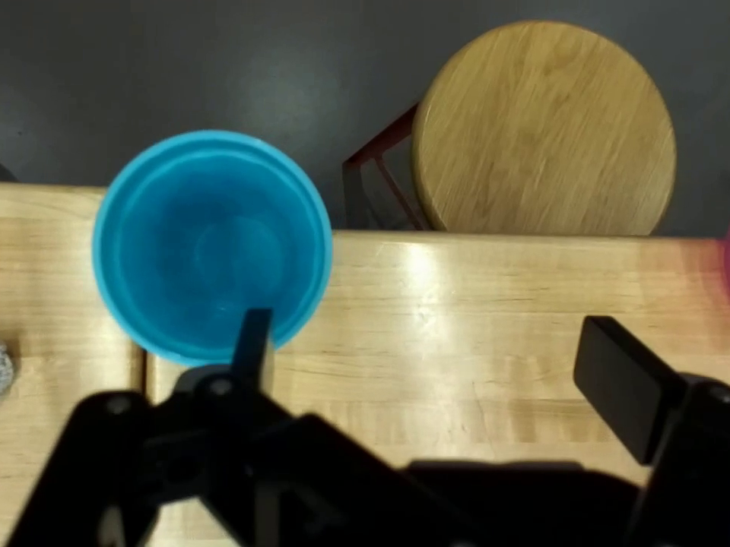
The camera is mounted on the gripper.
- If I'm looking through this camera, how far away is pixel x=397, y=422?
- approximately 33.6 centimetres
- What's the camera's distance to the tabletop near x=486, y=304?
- approximately 34.4 centimetres
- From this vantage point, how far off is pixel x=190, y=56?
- approximately 132.0 centimetres
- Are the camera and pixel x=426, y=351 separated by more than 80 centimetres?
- no
